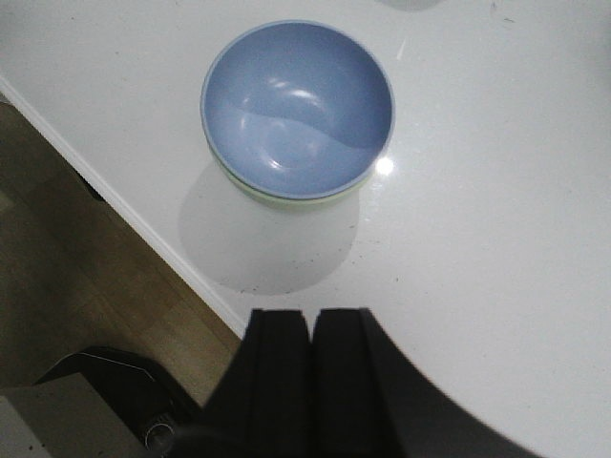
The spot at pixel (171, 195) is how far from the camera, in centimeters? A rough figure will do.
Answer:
The spot at pixel (171, 195) sits about 38 cm away.
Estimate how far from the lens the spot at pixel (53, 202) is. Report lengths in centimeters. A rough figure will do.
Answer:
Roughly 109 cm from the viewpoint.
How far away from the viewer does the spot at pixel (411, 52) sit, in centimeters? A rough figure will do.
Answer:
Maybe 45 cm.
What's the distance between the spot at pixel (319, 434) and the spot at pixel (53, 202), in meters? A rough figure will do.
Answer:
That's roughly 1.17 m.
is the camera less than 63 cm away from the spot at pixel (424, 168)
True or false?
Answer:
True
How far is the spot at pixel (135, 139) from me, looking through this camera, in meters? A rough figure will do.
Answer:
Roughly 0.40 m from the viewpoint.
